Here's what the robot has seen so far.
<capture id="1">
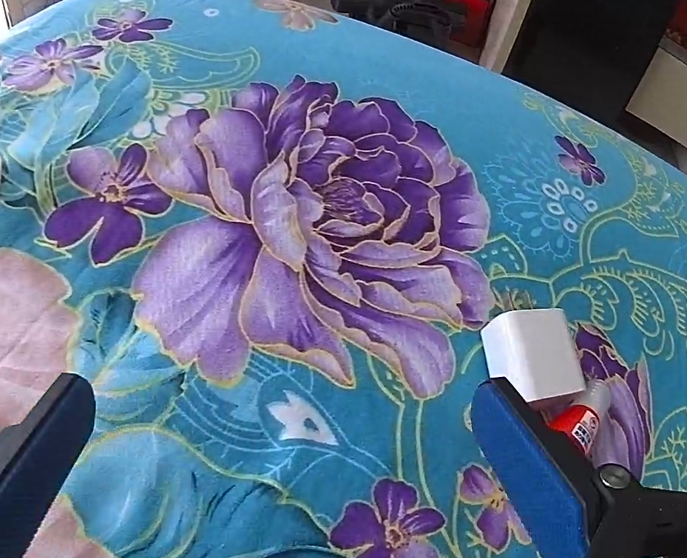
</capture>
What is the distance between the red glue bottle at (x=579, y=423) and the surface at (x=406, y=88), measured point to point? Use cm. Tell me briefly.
Estimated: 24.6 centimeters.
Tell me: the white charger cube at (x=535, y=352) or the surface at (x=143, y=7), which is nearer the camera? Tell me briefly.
That's the white charger cube at (x=535, y=352).
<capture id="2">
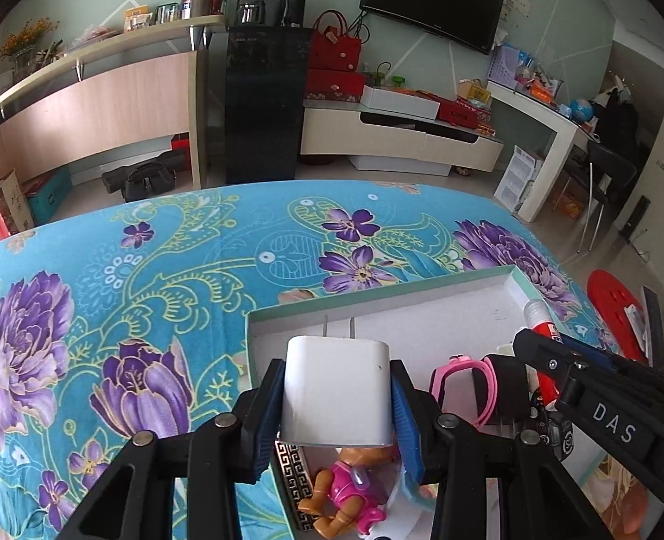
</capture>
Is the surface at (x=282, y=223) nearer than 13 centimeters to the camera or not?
Nope.
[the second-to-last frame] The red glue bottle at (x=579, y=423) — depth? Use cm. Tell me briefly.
It's 17.8 centimeters away.
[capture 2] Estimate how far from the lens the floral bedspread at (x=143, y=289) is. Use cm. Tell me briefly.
Estimated at 22.3 centimeters.
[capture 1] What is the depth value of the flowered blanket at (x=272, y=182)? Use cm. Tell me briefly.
Estimated at 23.5 centimeters.
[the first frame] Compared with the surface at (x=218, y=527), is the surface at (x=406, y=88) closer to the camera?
Nope.
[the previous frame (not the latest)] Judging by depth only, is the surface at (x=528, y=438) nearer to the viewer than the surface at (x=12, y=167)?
Yep.
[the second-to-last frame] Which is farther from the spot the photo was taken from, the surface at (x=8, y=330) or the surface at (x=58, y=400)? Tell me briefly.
the surface at (x=8, y=330)
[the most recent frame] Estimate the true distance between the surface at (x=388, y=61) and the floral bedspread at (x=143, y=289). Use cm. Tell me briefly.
That's roughly 170.3 centimeters.
